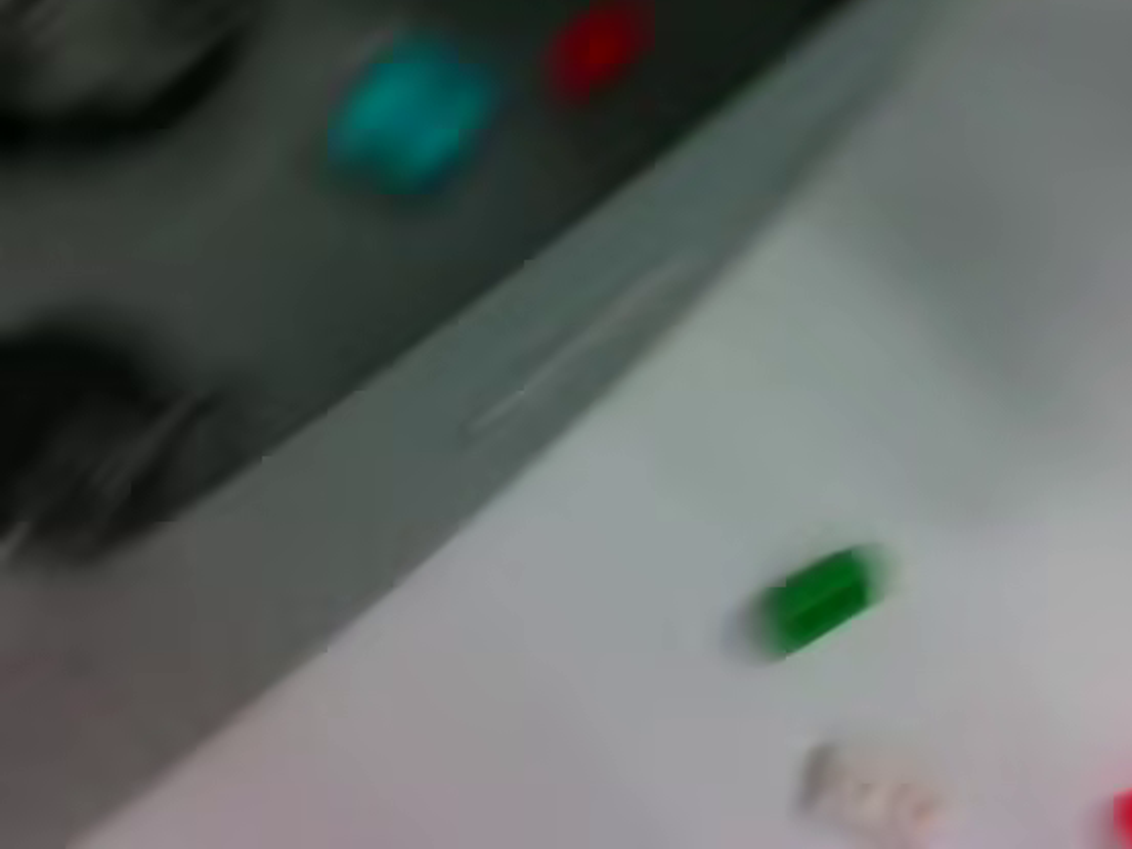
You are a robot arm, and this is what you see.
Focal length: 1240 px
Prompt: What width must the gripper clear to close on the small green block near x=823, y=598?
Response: About 0.017 meters.

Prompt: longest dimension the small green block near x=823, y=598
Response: About 0.036 meters.

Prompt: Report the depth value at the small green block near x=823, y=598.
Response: About 0.319 meters.

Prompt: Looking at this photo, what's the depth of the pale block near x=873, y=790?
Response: About 0.313 meters.

